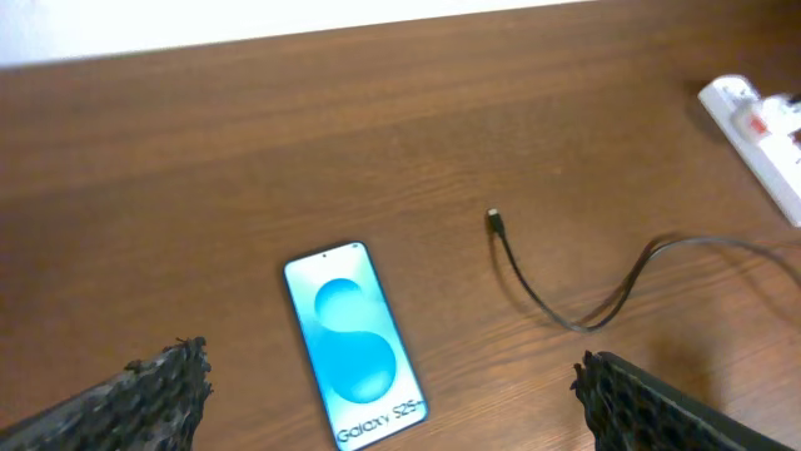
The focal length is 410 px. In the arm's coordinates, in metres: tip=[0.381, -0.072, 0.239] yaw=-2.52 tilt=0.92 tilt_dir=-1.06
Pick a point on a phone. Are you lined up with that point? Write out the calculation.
Phone: at (368, 386)
Going straight down, the gripper lands at: (353, 408)
Offset right in the picture ≈ 0.012 m
Offset up in the picture ≈ 0.016 m
Picture right, in the arm's axes = (cos(yaw), sin(yaw)) = (cos(-2.52), sin(-2.52)) = (-0.813, -0.582)
Picture up, in the arm's axes = (-sin(yaw), cos(yaw)) = (0.582, -0.813)
Move = offset right × picture right + offset up × picture up = 0.012 × (-0.813, -0.582) + 0.016 × (0.582, -0.813) = (0.000, -0.020) m
Goal = tip + move = (0.381, -0.072) + (0.000, -0.020) = (0.381, -0.092) m
Distance to move = √(0.000² + (-0.020)²) = 0.02000 m
Lined up (within 0.02 m)? 0.02000 ≥ 0.02, so no
